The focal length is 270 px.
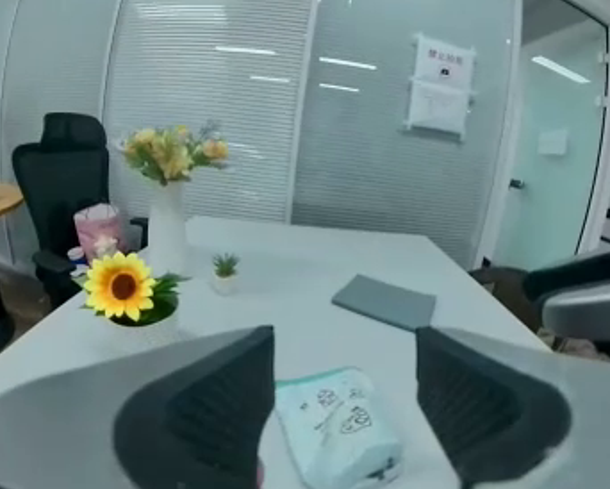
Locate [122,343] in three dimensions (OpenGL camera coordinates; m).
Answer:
(-0.258, -0.144, -0.354)

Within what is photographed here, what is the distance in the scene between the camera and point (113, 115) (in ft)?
3.927

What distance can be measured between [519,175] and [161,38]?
9.442 ft

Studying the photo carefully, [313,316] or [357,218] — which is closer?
[313,316]

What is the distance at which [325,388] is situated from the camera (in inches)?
14.62

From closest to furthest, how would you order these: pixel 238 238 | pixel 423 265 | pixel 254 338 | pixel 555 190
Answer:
pixel 254 338 → pixel 423 265 → pixel 238 238 → pixel 555 190

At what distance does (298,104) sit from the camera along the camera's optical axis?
1.155 meters

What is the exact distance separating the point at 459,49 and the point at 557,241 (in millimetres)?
1734

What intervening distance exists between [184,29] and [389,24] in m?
1.017

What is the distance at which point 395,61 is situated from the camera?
1.054m

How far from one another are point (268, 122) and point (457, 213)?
111.6 centimetres

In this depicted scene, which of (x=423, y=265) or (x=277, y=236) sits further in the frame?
(x=277, y=236)

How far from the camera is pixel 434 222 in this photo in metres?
1.354

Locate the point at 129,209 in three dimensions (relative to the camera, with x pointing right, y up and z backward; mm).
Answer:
(-951, 156, -1366)

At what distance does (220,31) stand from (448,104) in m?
1.201

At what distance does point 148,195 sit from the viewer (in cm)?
133.5

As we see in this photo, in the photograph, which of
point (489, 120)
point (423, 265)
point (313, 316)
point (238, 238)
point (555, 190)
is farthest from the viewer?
point (555, 190)

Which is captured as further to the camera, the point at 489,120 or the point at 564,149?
the point at 564,149

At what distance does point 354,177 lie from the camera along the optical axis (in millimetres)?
1285

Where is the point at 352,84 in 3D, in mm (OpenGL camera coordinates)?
(206, 755, -1116)

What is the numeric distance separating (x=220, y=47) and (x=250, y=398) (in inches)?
56.49

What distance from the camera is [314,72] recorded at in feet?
3.622

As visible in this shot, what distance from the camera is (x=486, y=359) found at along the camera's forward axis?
0.062m
